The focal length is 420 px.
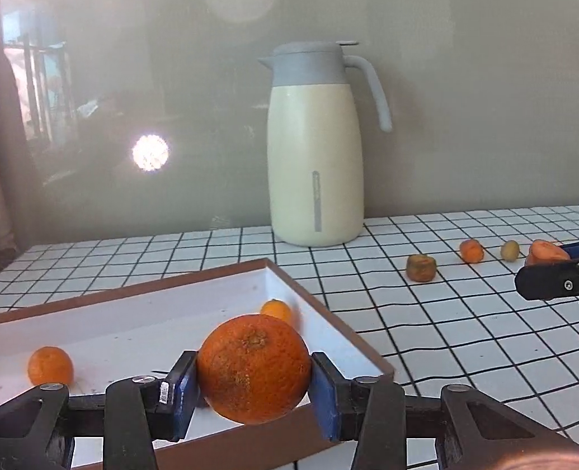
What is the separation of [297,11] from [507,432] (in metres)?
0.65

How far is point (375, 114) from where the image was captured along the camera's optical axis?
0.65m

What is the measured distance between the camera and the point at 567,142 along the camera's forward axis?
0.68 m

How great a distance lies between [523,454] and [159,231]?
26.95 inches

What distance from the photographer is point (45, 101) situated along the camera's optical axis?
0.61 m

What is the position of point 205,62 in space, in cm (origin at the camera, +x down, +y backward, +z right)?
(-27.4, -61.1, -12.8)

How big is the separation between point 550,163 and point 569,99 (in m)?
0.14

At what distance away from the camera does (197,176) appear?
0.67 metres

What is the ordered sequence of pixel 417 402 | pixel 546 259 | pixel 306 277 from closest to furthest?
pixel 417 402
pixel 546 259
pixel 306 277

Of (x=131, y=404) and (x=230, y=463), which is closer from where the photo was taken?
(x=131, y=404)

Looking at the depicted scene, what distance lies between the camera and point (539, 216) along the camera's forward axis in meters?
0.64

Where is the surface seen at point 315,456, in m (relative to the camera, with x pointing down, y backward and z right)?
(0.137, -0.235, 0.018)

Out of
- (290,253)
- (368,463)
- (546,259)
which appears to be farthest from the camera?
(290,253)

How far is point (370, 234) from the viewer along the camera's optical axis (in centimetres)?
60.2

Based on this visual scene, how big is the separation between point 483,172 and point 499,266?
272 millimetres

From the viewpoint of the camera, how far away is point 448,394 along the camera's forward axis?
0.302 feet

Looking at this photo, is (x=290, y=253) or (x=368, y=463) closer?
(x=368, y=463)

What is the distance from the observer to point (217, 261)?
1.774 ft

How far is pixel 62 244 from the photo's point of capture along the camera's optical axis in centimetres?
63.9

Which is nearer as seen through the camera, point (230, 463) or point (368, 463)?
point (368, 463)

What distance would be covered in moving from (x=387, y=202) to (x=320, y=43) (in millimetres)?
303

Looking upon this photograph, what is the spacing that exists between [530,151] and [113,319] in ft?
2.42

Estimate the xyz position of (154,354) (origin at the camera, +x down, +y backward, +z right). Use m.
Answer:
(0.104, -0.341, -0.117)
